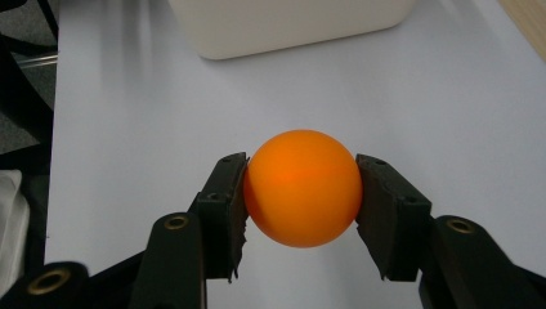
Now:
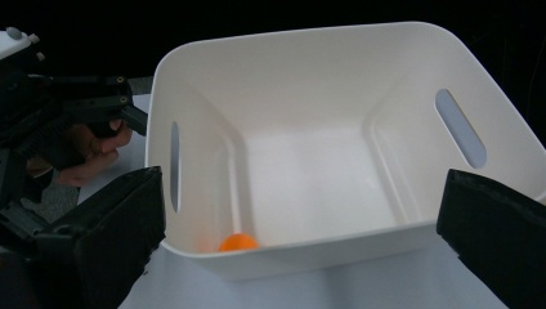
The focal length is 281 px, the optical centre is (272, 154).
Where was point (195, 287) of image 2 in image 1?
[181, 72]
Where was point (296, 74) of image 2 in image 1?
out of view
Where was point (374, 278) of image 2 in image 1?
[349, 57]
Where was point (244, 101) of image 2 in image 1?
out of view
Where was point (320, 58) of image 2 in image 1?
out of view
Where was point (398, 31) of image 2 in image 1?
out of view
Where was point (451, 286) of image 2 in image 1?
[420, 59]
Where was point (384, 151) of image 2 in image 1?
out of view
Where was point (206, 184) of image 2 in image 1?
out of view
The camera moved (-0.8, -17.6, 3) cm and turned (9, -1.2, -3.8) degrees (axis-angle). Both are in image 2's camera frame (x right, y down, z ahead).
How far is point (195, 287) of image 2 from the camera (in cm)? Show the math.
Match in image 1: (181, 72)
Lens distortion: small
Without the rotation = (181, 72) rotated by (-9, 1.2, 3.8) degrees = (194, 113)
Shift in y = 113 - 287 = -174 px
Pixels from centre = 113 - 154 = -41 px
Depth = (focal length × move down - pixels from centre × move ahead) / shift = (281 × (-17.6) - (-41) × 3) / (-174) = (-4945.6 - (-123)) / (-174) = -4822.6 / (-174) = 27.7 cm
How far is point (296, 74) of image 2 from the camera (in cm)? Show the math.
Match in image 1: out of view, so can't triangulate
Estimated depth ≈ 29.0 cm
